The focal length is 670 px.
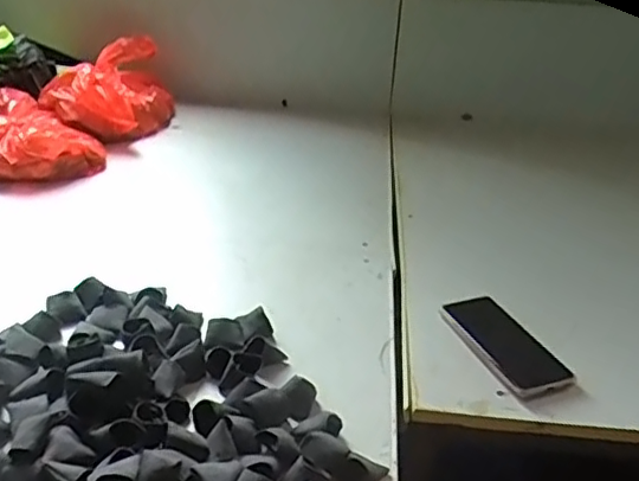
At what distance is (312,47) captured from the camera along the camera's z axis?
134.6 cm

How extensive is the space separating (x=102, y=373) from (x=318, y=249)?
37.5 centimetres

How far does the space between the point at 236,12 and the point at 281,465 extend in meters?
1.09

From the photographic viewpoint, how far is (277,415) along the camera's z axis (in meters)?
0.64

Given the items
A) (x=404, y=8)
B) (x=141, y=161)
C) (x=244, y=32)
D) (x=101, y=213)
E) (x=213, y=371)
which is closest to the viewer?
(x=213, y=371)

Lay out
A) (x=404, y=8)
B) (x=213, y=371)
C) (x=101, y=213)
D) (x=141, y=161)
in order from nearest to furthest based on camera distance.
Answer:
(x=213, y=371) < (x=101, y=213) < (x=141, y=161) < (x=404, y=8)

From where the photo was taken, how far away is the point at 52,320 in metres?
0.74

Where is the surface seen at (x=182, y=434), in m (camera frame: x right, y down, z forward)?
(-0.120, 0.170, 0.590)

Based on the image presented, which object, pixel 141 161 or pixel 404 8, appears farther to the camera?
pixel 404 8

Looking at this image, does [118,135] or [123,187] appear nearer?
[123,187]

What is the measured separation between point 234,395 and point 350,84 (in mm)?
829

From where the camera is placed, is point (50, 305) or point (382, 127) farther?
point (382, 127)

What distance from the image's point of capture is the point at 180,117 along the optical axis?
129.3 centimetres

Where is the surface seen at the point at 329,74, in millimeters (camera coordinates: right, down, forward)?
(20, -334, 1351)

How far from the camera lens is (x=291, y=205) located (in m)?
0.96

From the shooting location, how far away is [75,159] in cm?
105.2

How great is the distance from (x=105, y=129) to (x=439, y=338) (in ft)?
2.36

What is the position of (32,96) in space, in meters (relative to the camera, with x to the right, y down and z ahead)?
(-0.515, -0.258, 1.207)

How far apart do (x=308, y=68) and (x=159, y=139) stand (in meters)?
0.37

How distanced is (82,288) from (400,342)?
14.69 inches

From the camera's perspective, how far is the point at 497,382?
2.284ft

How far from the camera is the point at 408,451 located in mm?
898

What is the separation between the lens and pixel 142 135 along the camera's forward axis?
121.7 centimetres
